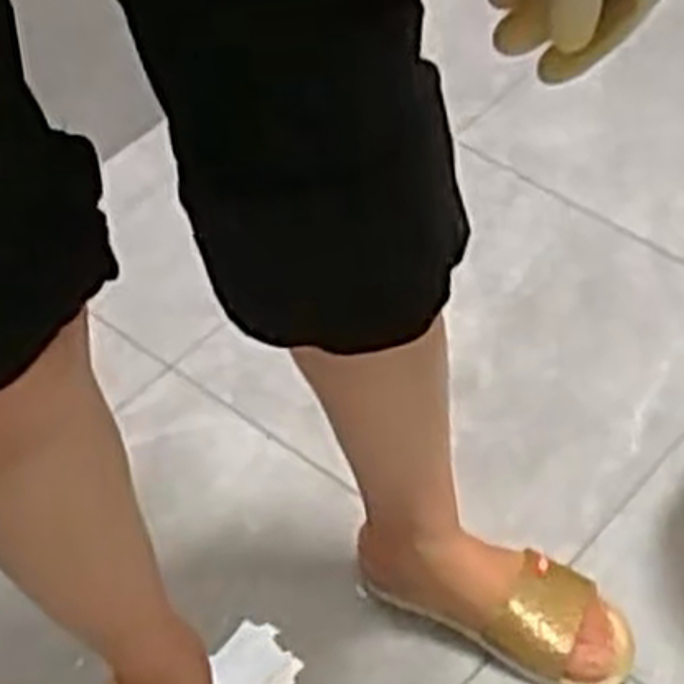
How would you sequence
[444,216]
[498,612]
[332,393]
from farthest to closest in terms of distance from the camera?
[498,612] → [332,393] → [444,216]

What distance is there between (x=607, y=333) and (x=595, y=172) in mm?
233

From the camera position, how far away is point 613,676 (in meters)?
0.951

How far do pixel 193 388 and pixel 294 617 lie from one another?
9.60 inches

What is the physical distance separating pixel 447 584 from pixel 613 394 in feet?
0.945

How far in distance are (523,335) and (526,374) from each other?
0.154ft

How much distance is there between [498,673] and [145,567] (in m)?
0.306

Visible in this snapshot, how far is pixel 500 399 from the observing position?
3.834ft

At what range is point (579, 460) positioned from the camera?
3.614 feet

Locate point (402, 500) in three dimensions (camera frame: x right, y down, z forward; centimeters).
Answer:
(4.2, 11.0, 89.4)

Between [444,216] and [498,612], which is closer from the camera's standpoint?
[444,216]

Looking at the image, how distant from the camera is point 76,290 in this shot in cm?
61.5

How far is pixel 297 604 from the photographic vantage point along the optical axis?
1052mm

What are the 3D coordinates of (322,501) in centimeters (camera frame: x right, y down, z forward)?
(-1.7, 13.5, 108.6)

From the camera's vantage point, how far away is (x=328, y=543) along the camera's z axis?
1.068 m

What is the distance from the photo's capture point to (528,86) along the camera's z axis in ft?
4.595

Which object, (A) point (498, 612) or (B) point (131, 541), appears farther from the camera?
(A) point (498, 612)

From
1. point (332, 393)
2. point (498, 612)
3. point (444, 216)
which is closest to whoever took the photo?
point (444, 216)

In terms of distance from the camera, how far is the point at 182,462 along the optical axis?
1.150 metres

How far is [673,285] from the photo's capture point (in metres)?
1.258

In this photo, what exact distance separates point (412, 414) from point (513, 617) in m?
0.218

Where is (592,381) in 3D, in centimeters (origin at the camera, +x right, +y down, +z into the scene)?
(23.0, 3.6, 117.3)
